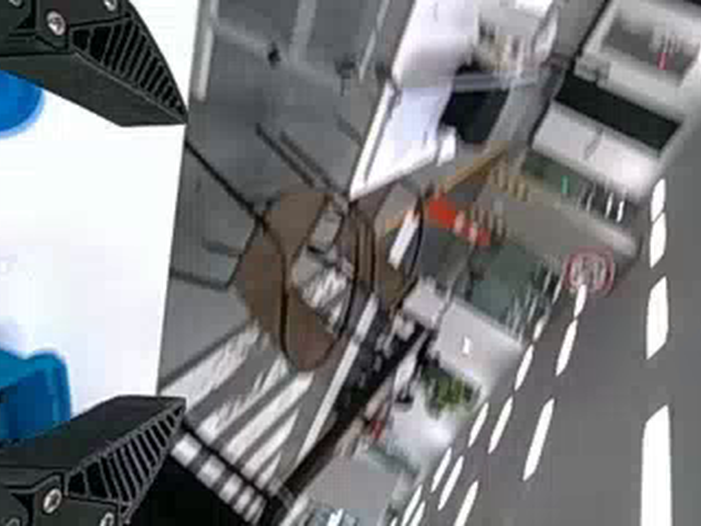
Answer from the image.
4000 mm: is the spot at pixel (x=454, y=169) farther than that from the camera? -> yes
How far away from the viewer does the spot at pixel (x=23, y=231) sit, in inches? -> 16.0
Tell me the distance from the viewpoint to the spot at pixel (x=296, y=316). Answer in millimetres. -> 1757
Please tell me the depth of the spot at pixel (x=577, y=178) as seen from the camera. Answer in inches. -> 363.9
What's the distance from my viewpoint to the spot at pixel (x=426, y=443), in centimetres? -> 993.1
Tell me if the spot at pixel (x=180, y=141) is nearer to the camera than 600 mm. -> yes
